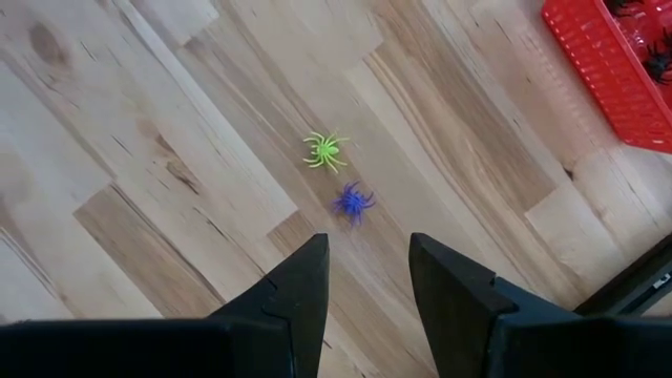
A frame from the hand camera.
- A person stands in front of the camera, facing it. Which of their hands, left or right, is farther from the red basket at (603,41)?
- right
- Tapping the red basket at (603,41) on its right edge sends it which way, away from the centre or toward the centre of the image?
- toward the centre
